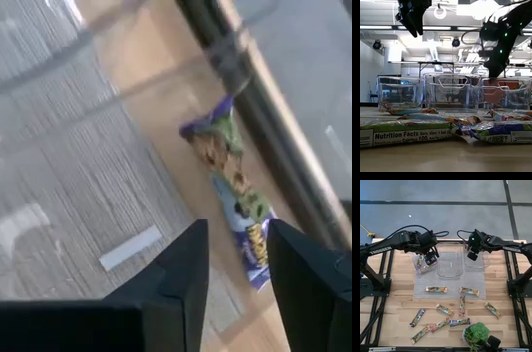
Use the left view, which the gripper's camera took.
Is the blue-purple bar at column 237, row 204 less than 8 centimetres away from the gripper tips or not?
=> No.
